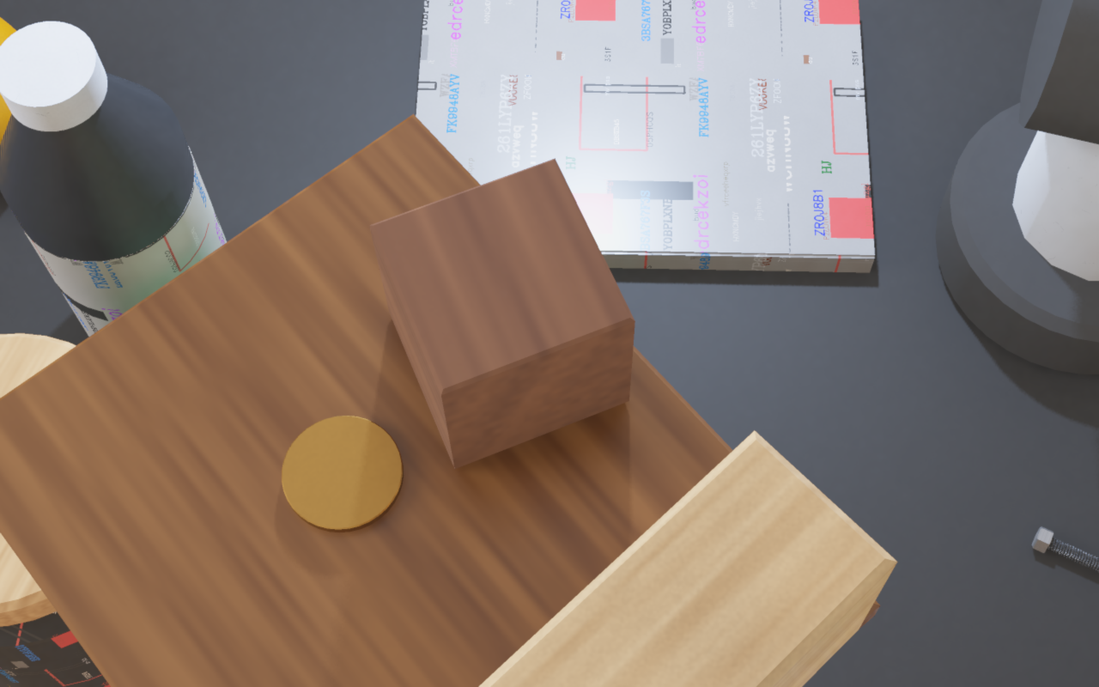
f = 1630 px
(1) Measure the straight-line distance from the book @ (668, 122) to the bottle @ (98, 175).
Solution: 9.4 inches.
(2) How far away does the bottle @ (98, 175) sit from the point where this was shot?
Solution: 19.5 inches.
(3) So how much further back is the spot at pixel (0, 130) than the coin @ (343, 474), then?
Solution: 13.2 inches.
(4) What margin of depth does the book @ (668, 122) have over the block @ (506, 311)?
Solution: 15.4 inches.
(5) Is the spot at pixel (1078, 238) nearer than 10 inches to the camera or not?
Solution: No.
